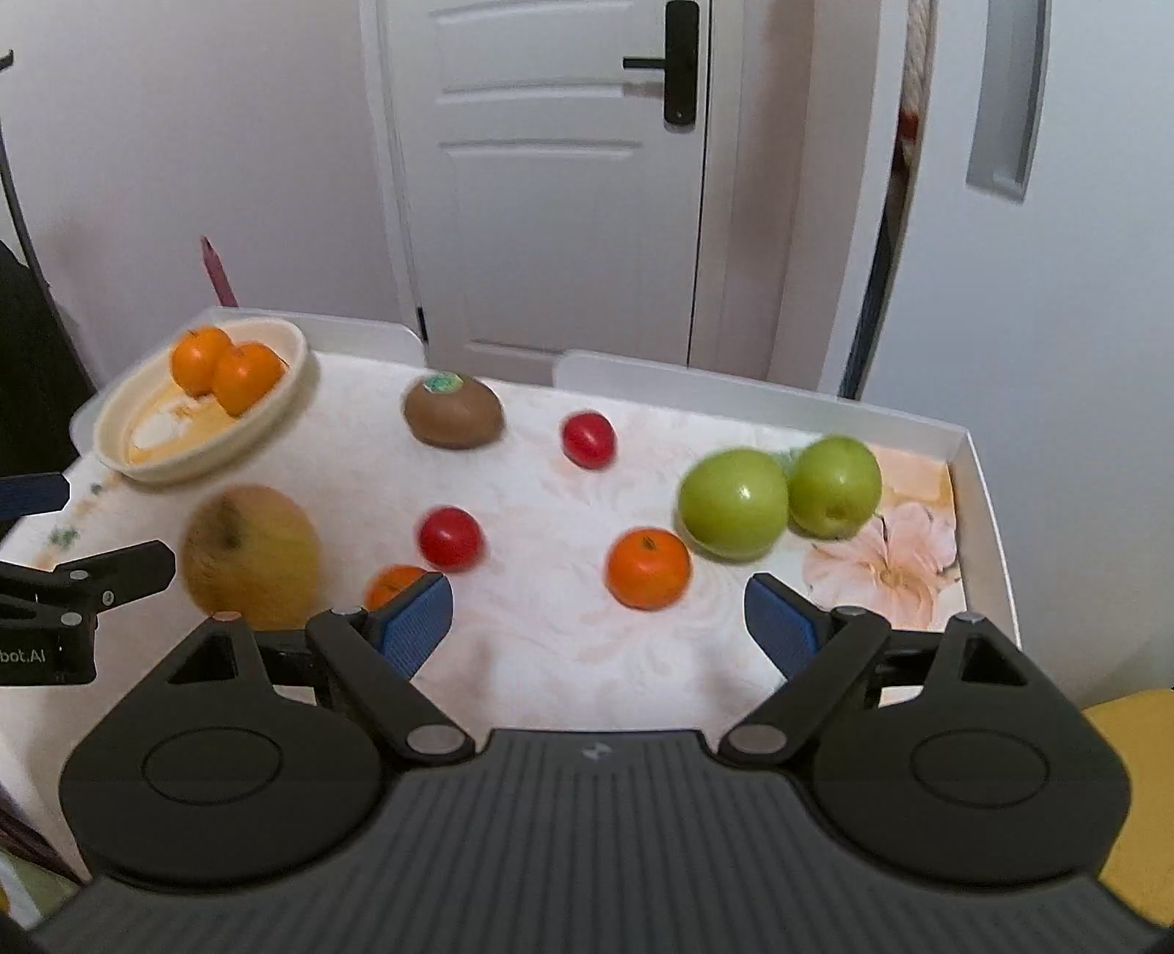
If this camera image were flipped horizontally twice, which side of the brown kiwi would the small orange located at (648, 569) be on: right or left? right
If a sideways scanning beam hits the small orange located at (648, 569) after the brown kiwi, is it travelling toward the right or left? right
